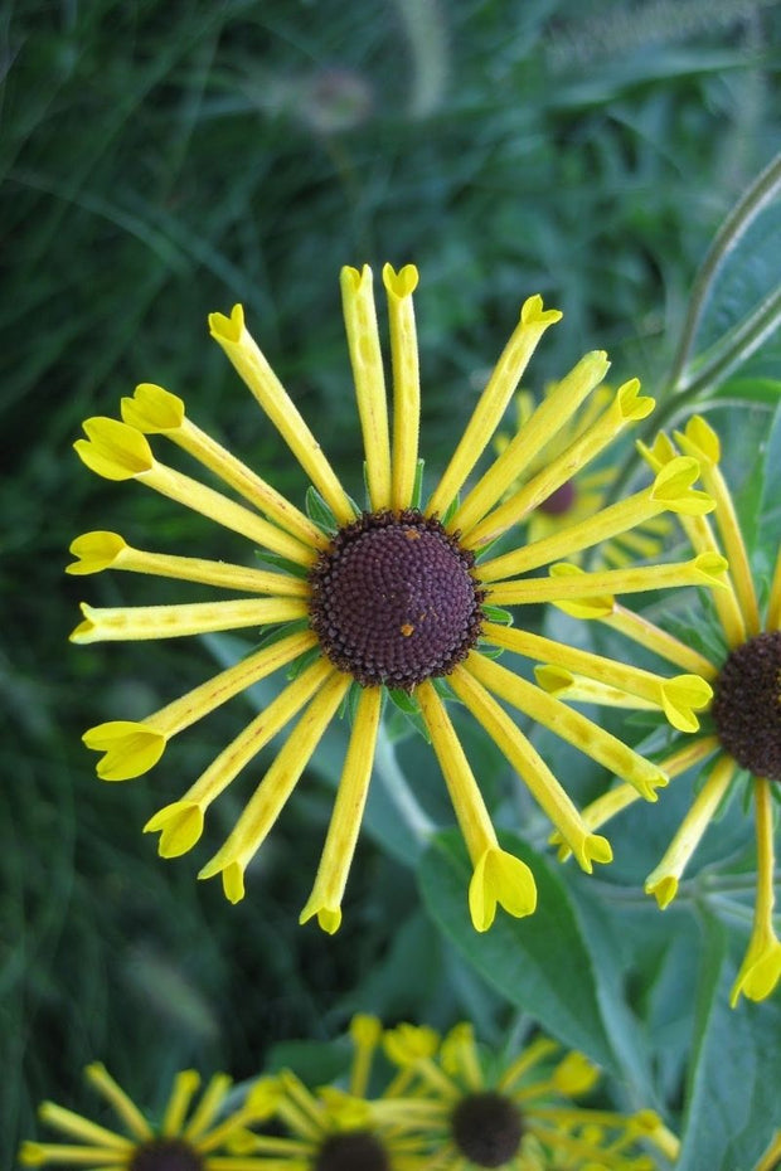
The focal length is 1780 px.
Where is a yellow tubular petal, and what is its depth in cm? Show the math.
Location: (476, 826)
Endpoints: (423, 683), (512, 914)
Size in pixels = √((512 - 423)² + (914 - 683)²) = 248 px
Physical size ≈ 2.1 cm
Depth = focal length × physical size / size in pixels = 1780 × 2.1 / 248 = 15.1 cm
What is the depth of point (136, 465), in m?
0.145
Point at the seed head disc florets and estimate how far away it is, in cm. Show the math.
Location: (396, 599)
Endpoints: (377, 513), (411, 690)
Size in pixels = √((411 - 377)² + (690 - 513)²) = 180 px
Physical size ≈ 1.6 cm
Depth = focal length × physical size / size in pixels = 1780 × 1.6 / 180 = 15.8 cm
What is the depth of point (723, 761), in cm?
16.5
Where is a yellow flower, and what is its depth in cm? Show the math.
Location: (381, 598)
Endpoints: (83, 608), (718, 583)
Size in pixels = √((718 - 83)² + (608 - 583)²) = 635 px
Physical size ≈ 5.5 cm
Depth = focal length × physical size / size in pixels = 1780 × 5.5 / 635 = 15.4 cm
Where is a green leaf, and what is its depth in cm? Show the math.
Location: (524, 947)
Endpoints: (433, 841), (620, 1065)
Size in pixels = √((620 - 433)² + (1065 - 841)²) = 292 px
Physical size ≈ 3.0 cm
Depth = focal length × physical size / size in pixels = 1780 × 3.0 / 292 = 18.3 cm
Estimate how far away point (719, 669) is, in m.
0.168
